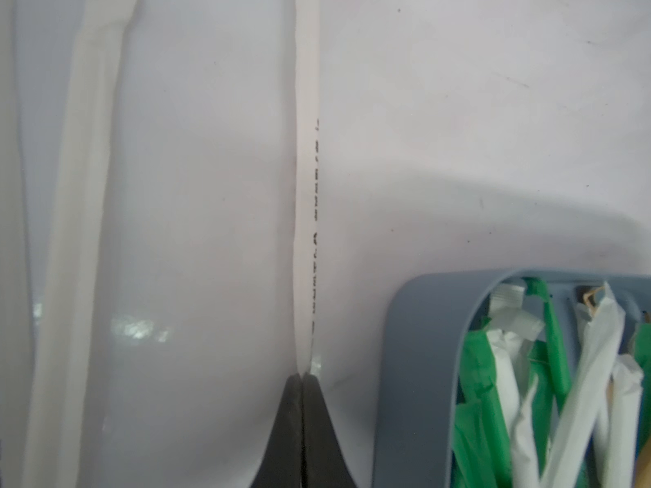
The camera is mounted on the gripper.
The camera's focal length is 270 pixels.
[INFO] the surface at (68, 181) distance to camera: 0.072m
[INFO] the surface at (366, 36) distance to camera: 0.108m
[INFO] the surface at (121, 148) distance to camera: 0.077m
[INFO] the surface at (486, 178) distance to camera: 0.132m
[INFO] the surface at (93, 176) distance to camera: 0.074m
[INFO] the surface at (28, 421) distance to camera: 0.070m
